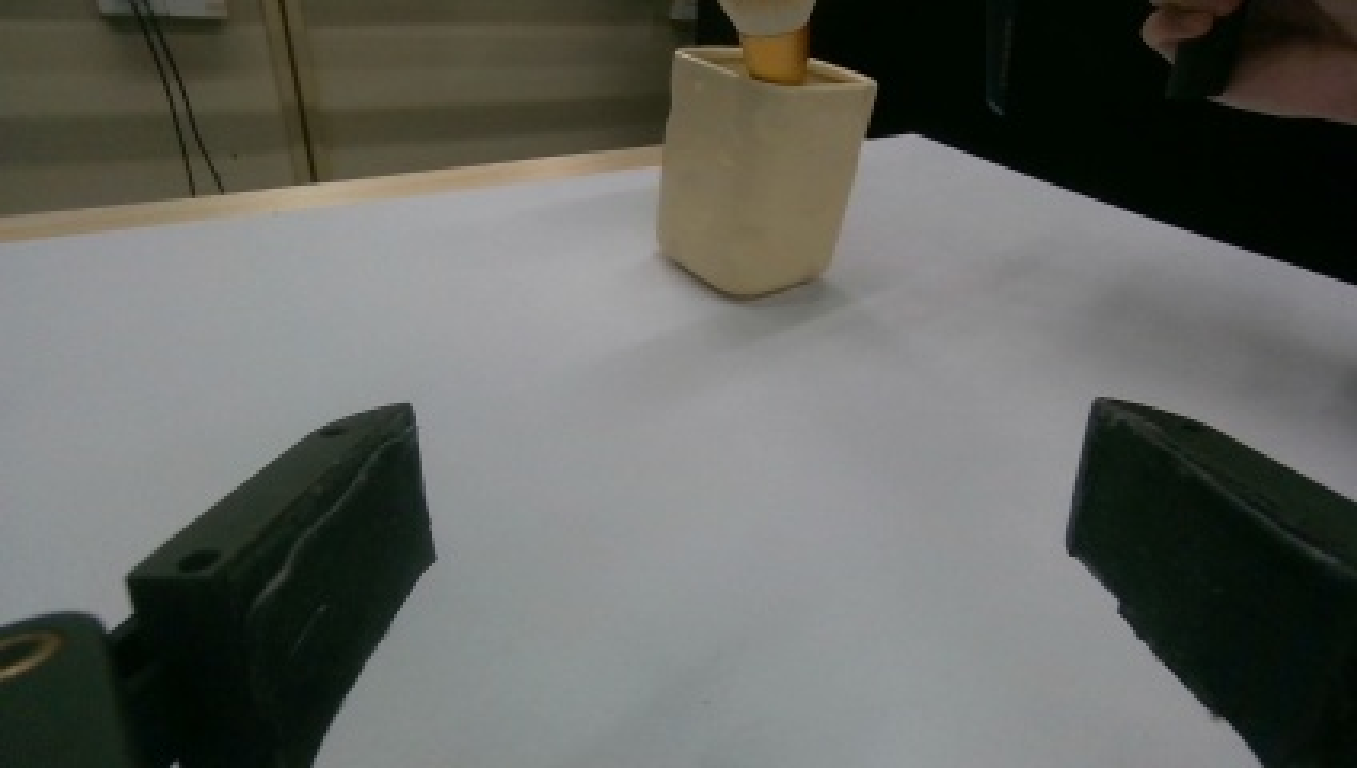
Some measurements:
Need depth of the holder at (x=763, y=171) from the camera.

Estimated at 0.320 meters.

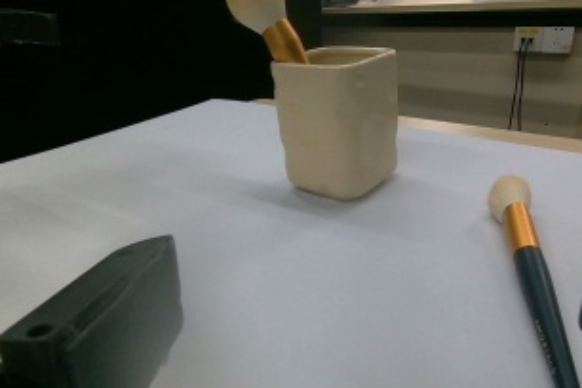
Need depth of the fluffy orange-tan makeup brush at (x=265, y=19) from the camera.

Estimated at 0.300 meters.

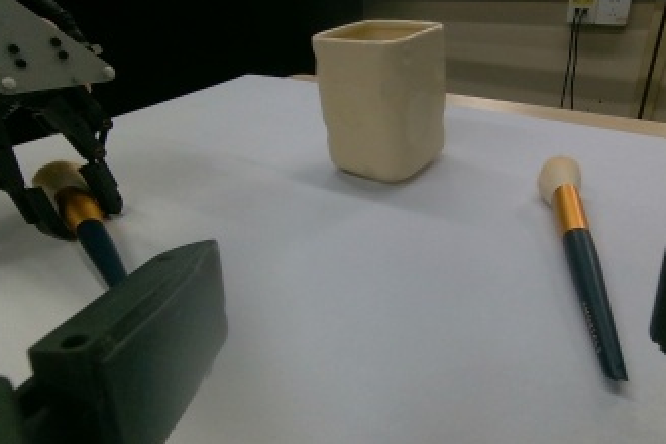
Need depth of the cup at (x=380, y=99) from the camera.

Estimated at 0.308 meters.

